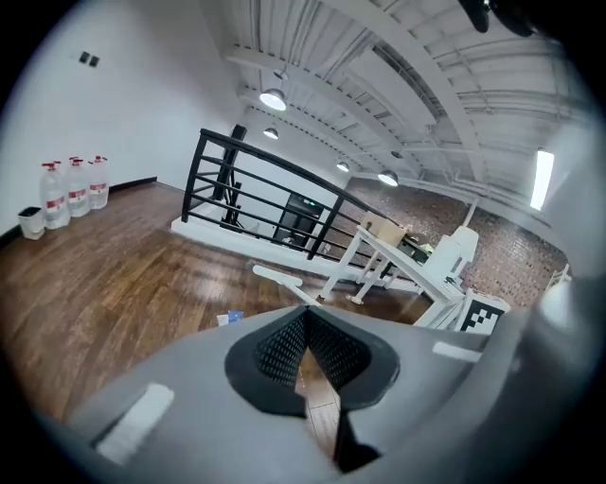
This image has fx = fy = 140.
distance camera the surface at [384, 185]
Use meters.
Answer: Looks like 4.689 meters.
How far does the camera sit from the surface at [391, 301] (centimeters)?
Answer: It's 183.9 centimeters away.
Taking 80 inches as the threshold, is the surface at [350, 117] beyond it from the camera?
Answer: Yep
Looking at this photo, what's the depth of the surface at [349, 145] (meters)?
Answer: The camera is 4.538 meters from the surface at [349, 145].
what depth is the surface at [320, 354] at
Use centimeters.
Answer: Somewhere near 9.0 centimeters.
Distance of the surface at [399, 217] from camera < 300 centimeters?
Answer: Nope
